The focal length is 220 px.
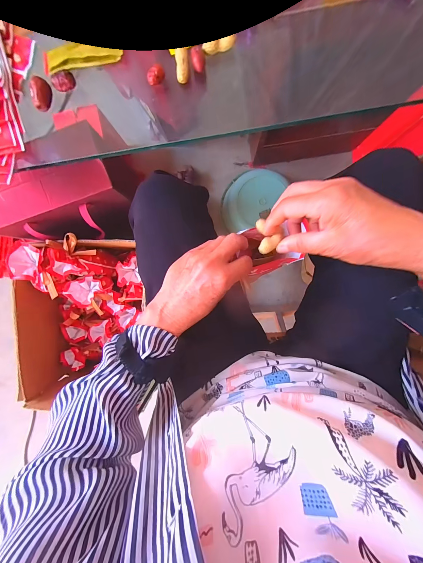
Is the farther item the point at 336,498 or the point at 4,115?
the point at 4,115

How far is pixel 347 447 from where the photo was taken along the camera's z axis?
167 mm

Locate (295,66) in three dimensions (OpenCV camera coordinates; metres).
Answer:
(0.396, -1.015, 1.042)

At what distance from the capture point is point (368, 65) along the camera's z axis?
39.64 inches

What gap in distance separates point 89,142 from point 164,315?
1.164ft

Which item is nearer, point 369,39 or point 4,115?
point 4,115

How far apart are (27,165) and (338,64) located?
4.613 ft

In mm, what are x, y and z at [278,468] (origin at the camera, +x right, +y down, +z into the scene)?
(56, 155, 184)

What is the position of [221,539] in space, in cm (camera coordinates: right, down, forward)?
(0.7, 17.3, 14.8)

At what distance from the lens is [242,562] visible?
0.469 feet

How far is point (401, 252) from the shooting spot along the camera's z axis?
0.177 meters

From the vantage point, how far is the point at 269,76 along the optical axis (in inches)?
41.58

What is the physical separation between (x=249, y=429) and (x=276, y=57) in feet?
4.687

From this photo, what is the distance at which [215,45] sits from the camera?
0.264m

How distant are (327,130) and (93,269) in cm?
70.6

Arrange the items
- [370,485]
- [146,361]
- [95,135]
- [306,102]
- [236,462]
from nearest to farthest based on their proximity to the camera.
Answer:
[370,485] → [236,462] → [146,361] → [95,135] → [306,102]

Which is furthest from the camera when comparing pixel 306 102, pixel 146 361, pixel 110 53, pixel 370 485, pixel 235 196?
pixel 306 102

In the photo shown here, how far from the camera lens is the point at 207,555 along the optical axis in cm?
14.2

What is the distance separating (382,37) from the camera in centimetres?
92.2

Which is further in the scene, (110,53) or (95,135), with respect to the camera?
(95,135)

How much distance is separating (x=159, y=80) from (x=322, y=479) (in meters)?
0.441

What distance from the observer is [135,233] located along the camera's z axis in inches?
12.08

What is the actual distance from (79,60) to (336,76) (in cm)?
131.3
